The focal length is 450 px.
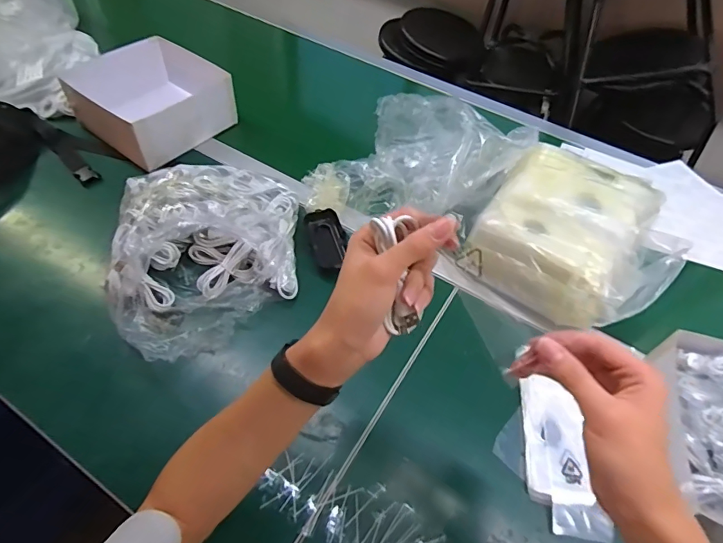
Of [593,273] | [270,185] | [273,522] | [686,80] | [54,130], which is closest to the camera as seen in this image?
[273,522]

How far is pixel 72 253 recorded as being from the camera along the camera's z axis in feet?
2.11

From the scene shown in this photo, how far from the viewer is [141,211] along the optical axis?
2.028 ft

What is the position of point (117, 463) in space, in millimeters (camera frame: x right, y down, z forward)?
(-281, 220, 518)

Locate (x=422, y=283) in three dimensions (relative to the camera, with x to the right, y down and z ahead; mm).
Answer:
(47, 9, 344)

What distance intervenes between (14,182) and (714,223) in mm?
1147

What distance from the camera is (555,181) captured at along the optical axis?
0.61 m

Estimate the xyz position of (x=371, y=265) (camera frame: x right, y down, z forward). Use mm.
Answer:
(7, -4, 321)

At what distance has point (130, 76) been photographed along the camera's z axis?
2.734 ft

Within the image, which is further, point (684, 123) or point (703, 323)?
point (684, 123)

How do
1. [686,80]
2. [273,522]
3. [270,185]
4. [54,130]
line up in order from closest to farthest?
[273,522], [270,185], [54,130], [686,80]

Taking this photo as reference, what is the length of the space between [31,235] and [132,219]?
172 mm

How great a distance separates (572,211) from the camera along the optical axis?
0.58m

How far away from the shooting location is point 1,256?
0.63 m

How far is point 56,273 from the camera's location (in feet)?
2.04

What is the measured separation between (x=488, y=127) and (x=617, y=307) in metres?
0.29

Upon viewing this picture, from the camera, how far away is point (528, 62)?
1443 mm

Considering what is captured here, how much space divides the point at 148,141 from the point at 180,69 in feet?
0.94

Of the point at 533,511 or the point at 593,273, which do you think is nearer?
the point at 533,511

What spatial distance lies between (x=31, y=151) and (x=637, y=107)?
145.9 centimetres

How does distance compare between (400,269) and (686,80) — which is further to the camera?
(686,80)

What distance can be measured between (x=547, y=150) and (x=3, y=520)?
1364mm

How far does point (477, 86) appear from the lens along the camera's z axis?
1550mm
